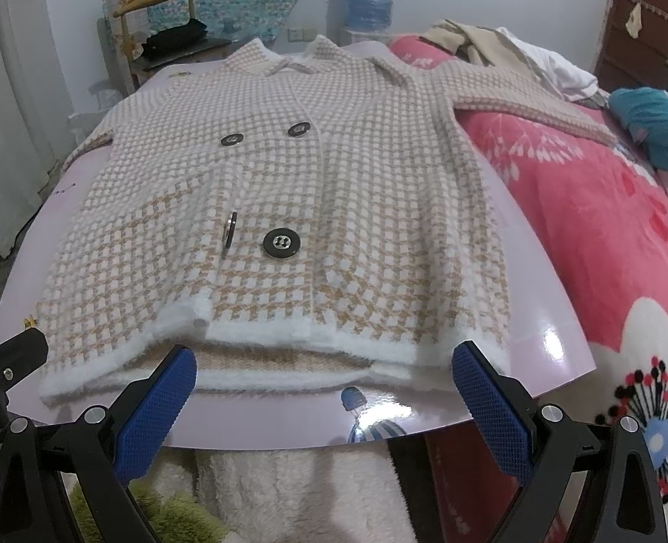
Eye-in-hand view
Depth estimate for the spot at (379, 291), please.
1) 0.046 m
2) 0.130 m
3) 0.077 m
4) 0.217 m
4) 0.217 m
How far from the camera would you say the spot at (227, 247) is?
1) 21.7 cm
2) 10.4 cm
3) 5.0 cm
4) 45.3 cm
1) 21.7 cm
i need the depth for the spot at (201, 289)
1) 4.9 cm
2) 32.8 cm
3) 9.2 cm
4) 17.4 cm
4) 17.4 cm
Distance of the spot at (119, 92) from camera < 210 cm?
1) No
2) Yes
2) Yes
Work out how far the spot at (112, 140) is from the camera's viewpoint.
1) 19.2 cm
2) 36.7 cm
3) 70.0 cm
2) 36.7 cm
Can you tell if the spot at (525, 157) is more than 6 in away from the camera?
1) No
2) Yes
2) Yes
